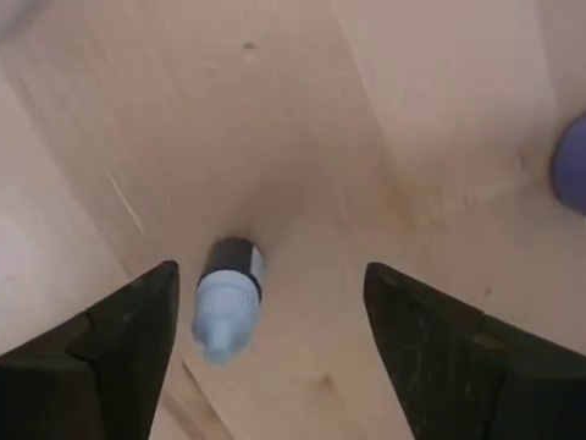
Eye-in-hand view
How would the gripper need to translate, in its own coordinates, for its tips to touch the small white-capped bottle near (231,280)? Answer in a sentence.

From the current fingertip position, the small white-capped bottle near (231,280) is reached by moving 0.5 in left, 0.2 in up and 0.3 in back.

